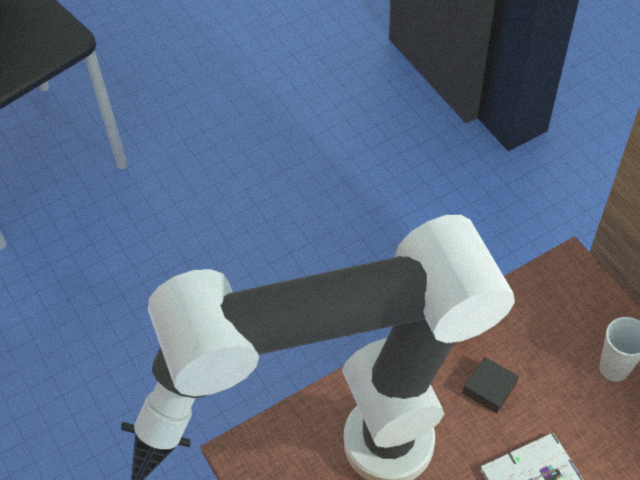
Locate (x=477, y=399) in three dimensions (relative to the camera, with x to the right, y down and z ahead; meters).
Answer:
(0.248, 0.251, 1.636)

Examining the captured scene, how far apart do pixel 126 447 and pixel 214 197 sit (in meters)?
0.71

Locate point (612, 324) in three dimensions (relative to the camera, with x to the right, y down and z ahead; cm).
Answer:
(45.0, 13.0, 159.8)

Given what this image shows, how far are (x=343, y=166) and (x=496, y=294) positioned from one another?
1.58 meters

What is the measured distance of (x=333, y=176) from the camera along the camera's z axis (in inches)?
107.94

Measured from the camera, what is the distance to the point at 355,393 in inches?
57.01

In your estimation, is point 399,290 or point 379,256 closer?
point 399,290

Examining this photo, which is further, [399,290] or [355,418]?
[355,418]

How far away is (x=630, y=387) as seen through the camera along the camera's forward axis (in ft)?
5.42

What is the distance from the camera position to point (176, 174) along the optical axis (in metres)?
2.76

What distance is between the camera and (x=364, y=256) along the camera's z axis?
2598 millimetres

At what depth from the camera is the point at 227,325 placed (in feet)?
4.03

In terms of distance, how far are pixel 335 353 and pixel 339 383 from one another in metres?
0.78

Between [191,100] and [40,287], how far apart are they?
27.28 inches

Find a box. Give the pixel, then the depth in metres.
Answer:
(490, 384), 1.630 metres

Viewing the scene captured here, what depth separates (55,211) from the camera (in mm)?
2701

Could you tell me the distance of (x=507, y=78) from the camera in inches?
102.25

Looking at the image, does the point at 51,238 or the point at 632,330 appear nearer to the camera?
the point at 632,330
